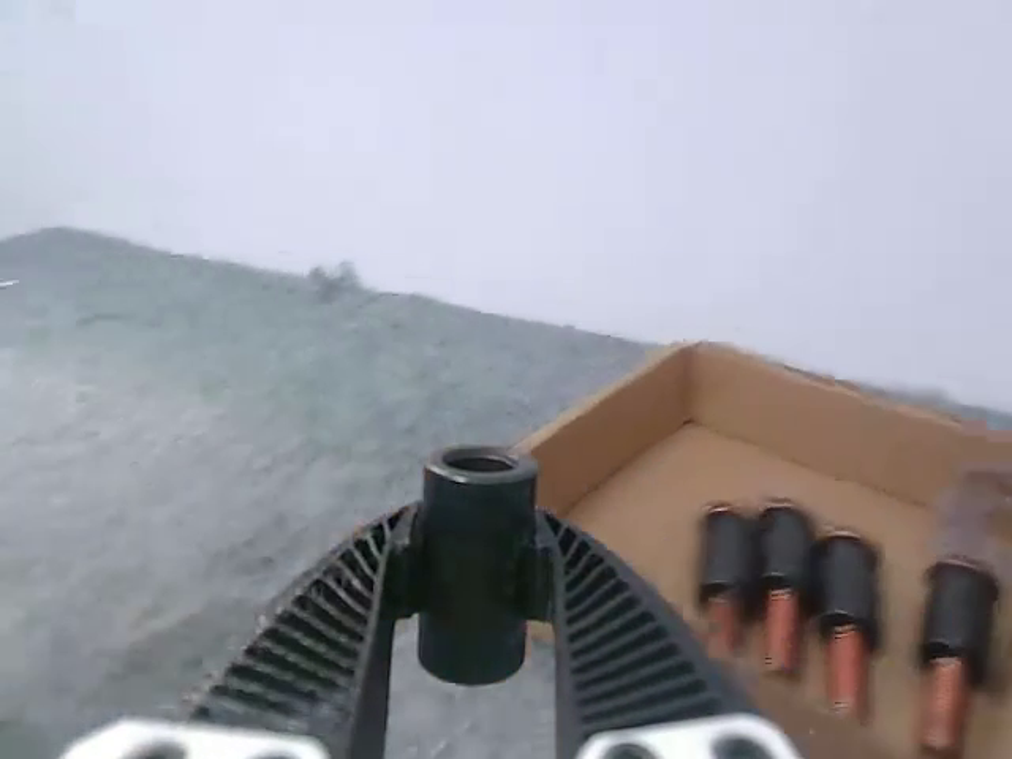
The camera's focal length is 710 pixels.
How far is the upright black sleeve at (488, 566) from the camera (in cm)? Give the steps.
Real size ≈ 2.1 cm
Endpoints: (415, 566), (541, 566)
Apparent size = 541 - 415 = 126 px
Depth = focal length · real size / apparent size = 710 · 2.1 / 126 = 11.8 cm
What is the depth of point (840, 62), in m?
0.31
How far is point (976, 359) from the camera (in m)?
0.35
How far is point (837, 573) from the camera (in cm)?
21.9
